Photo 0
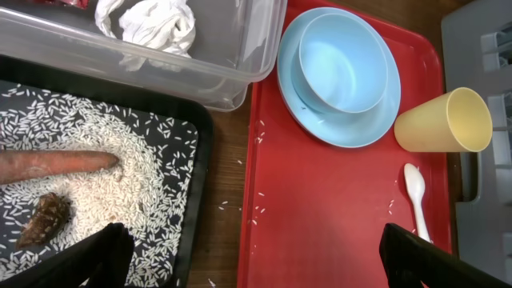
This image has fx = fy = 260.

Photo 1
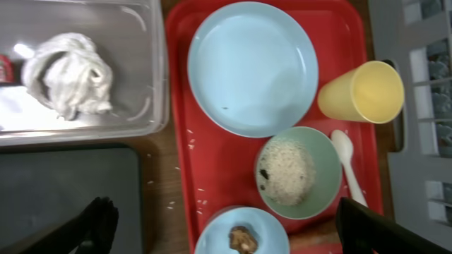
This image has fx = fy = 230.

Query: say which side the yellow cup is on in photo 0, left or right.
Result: right
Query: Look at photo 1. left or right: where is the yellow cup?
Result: right
